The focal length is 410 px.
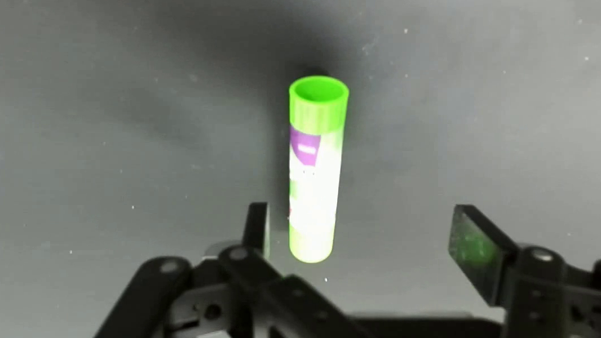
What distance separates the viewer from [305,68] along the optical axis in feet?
0.622

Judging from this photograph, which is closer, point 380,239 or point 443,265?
point 380,239

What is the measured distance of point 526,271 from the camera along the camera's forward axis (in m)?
0.112

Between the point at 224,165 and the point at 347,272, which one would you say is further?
the point at 347,272

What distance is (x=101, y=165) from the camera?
0.209m

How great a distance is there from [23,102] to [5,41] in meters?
0.028

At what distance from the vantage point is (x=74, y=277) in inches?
10.29

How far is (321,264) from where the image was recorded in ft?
0.936

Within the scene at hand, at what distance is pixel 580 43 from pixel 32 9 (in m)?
0.239

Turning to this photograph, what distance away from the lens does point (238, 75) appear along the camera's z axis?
187 mm

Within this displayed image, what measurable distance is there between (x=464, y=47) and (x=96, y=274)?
0.821ft

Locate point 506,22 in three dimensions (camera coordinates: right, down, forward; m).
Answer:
(0.091, -0.065, 0.188)

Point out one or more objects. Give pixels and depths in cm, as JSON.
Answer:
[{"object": "glue stick", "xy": [314, 179], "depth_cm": 19.0}]

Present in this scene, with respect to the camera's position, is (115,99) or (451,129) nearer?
(115,99)

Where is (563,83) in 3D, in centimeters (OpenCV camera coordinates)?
(13.2, -4.3, 21.4)

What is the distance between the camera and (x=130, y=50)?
173 millimetres

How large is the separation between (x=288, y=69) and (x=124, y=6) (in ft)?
0.236

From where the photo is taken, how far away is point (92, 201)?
0.223 m
